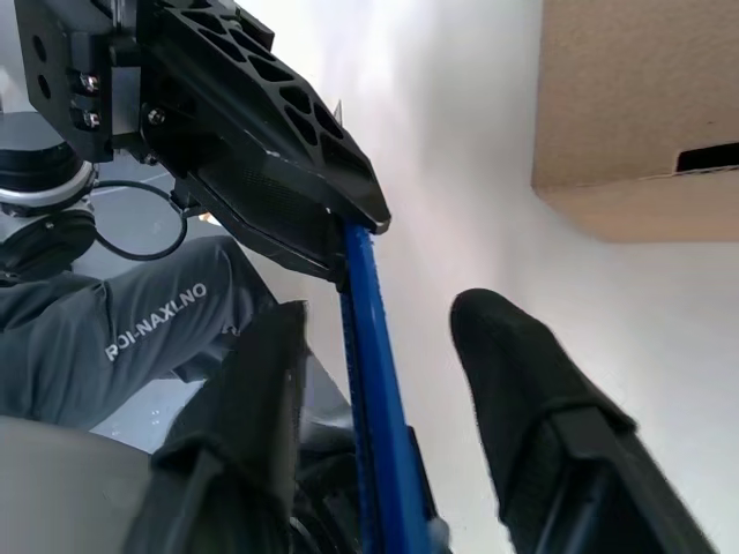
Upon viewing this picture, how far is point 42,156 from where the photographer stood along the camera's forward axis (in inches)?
9.12

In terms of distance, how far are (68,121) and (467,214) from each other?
15.9 centimetres

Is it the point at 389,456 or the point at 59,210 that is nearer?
the point at 389,456

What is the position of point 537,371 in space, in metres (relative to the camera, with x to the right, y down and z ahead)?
(0.025, 0.014, 0.066)

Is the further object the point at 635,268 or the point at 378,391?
the point at 635,268

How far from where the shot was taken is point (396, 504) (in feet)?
0.22

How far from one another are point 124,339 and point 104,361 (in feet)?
0.12

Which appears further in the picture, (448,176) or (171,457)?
(448,176)

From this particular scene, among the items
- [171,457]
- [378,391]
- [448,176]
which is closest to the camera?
[171,457]

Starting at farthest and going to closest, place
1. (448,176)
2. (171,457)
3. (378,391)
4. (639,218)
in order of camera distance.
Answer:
(448,176)
(639,218)
(378,391)
(171,457)

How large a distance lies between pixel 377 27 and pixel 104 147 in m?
0.21

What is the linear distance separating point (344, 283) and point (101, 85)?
83 millimetres

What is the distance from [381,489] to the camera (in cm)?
7.3

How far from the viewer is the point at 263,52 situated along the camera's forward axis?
0.401 ft

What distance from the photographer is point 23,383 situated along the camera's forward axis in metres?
0.58

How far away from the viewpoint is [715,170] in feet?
0.29

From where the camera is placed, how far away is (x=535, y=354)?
6.9 centimetres

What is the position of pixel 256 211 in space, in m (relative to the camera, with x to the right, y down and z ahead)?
(-0.030, -0.018, 0.128)

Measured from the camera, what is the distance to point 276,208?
0.408ft

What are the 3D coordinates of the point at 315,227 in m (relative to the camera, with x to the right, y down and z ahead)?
(-0.012, -0.013, 0.119)

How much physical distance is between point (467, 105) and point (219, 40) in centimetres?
14.1

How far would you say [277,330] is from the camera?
81mm

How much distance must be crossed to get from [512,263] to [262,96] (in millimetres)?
129
